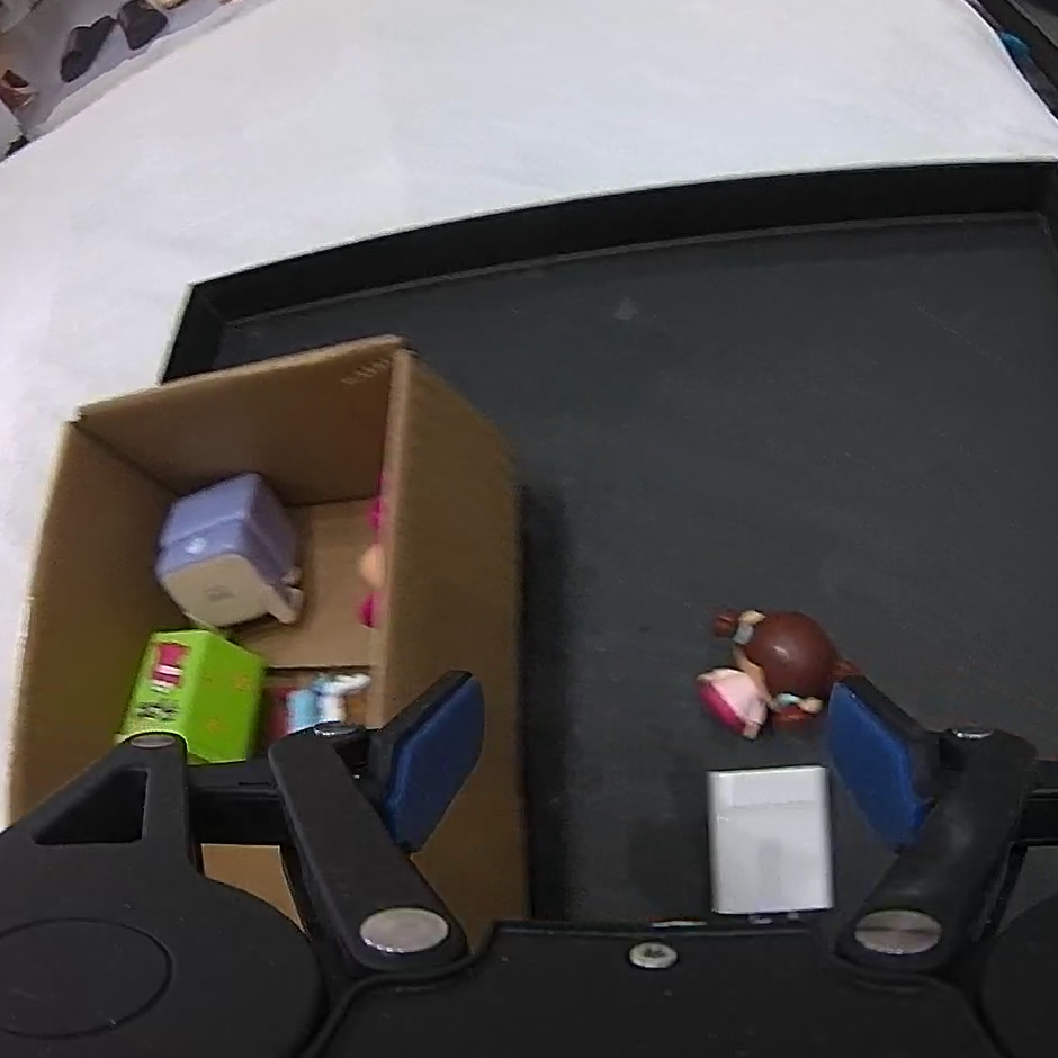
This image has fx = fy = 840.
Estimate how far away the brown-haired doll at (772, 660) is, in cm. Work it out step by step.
Real span: about 4.3 cm
Endpoints: (719, 720), (810, 618)
Span in the image = sqrt((810 - 719)^2 + (720 - 618)^2) = 137 px
Distance from the camera = focal length * real span / span in the image = 840 * 4.3 / 137 = 26.4 cm
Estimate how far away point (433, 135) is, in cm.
43.5
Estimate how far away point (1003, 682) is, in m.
0.265
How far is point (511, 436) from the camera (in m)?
0.335
